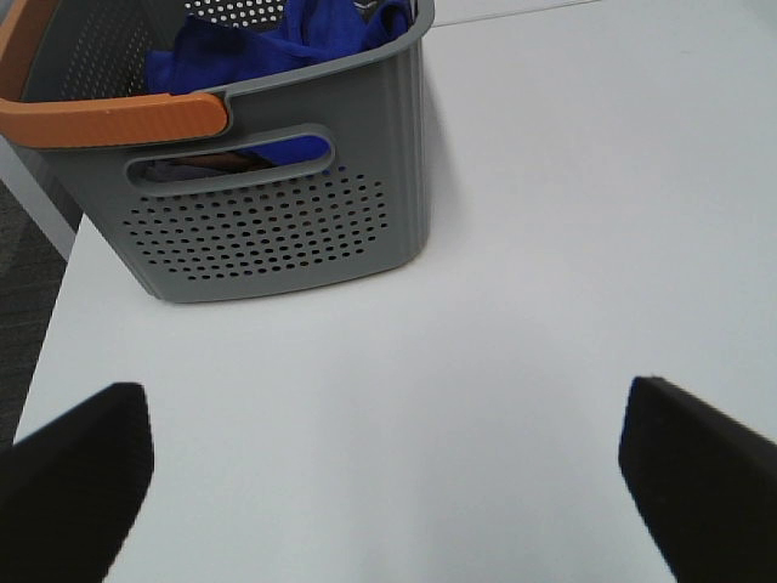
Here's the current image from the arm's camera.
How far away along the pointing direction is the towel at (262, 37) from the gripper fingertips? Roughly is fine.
425 mm.
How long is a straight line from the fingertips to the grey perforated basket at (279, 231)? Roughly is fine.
295 mm.
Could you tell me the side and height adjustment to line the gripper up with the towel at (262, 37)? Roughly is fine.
Left 94 mm; up 72 mm.
